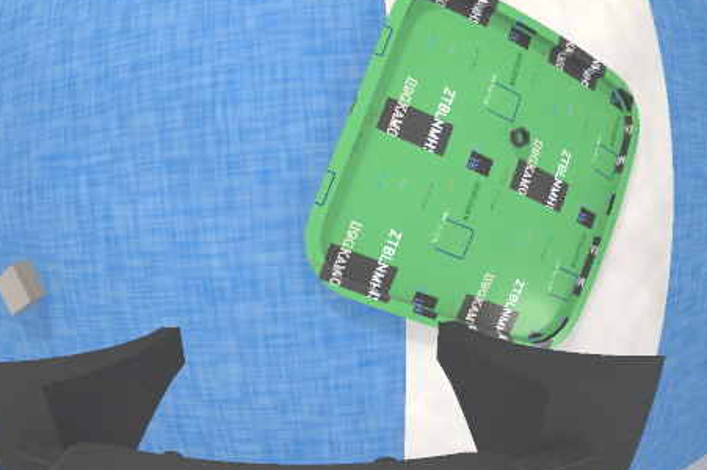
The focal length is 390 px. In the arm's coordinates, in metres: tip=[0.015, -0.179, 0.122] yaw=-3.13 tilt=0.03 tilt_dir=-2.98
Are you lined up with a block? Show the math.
Block: at (19, 287)
Spot straight below the gripper: (310, 292)
Gap right in the picture ≈ -0.172 m
Gap up in the picture ≈ 0.006 m
Picture right, in the arm's axes = (cos(yaw), sin(yaw)) = (cos(-3.13), sin(-3.13)) = (-1.000, -0.012)
Picture up, in the arm's axes = (-sin(yaw), cos(yaw)) = (0.012, -1.000)
Move = gap right * picture right + gap up * picture up = -0.172 * (-1.000, -0.012) + 0.006 * (0.012, -1.000) = (0.172, -0.004) m
Goal = tip + move = (0.015, -0.179) + (0.172, -0.004) = (0.187, -0.183) m
Distance to move = sqrt(0.172^2 + (-0.004)^2) = 0.172 m
Lined up (within 0.02 m)? 0.172 >= 0.02, so no
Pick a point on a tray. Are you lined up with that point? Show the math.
Tray: at (458, 176)
Spot straight below the gripper: (310, 292)
Gap right in the picture ≈ 0.078 m
Gap up in the picture ≈ 0.058 m
Picture right, in the arm's axes = (cos(yaw), sin(yaw)) = (cos(-3.13), sin(-3.13)) = (-1.000, -0.012)
Picture up, in the arm's axes = (-sin(yaw), cos(yaw)) = (0.012, -1.000)
Move = gap right * picture right + gap up * picture up = 0.078 * (-1.000, -0.012) + 0.058 * (0.012, -1.000) = (-0.077, -0.059) m
Goal = tip + move = (0.015, -0.179) + (-0.077, -0.059) = (-0.062, -0.238) m
Distance to move = sqrt((-0.077)^2 + (-0.059)^2) = 0.097 m
Lined up (within 0.02 m)? 0.097 >= 0.02, so no
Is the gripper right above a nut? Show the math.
Nut: at (524, 133)
Spot straight below the gripper: (310, 292)
Gap right in the picture ≈ 0.116 m
Gap up in the picture ≈ 0.081 m
Picture right, in the arm's axes = (cos(yaw), sin(yaw)) = (cos(-3.13), sin(-3.13)) = (-1.000, -0.012)
Picture up, in the arm's axes = (-sin(yaw), cos(yaw)) = (0.012, -1.000)
Move = gap right * picture right + gap up * picture up = 0.116 * (-1.000, -0.012) + 0.081 * (0.012, -1.000) = (-0.115, -0.082) m
Goal = tip + move = (0.015, -0.179) + (-0.115, -0.082) = (-0.100, -0.261) m
Distance to move = sqrt((-0.115)^2 + (-0.082)^2) = 0.141 m
Lined up (within 0.02 m)? 0.141 >= 0.02, so no
